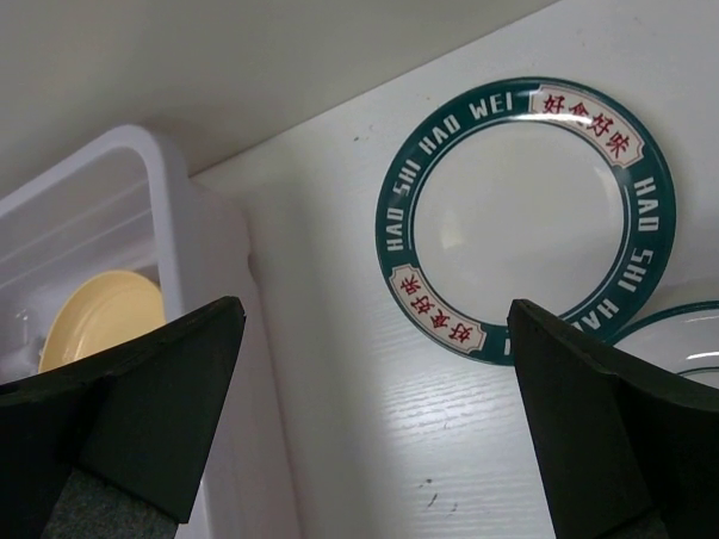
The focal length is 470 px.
If the yellow plate seen at [117, 307] were shoved to the left across the picture, would it head toward the edge or the middle?
the edge

If a marble started at the translucent plastic bin seen at [121, 205] and rolled straight toward the right edge of the photo, would it cross the photo's centre line?
yes

Which side of centre would the translucent plastic bin seen at [121, 205] appear on in a copy of this photo wrongly mirrored left-to-right twice, left or right?
left

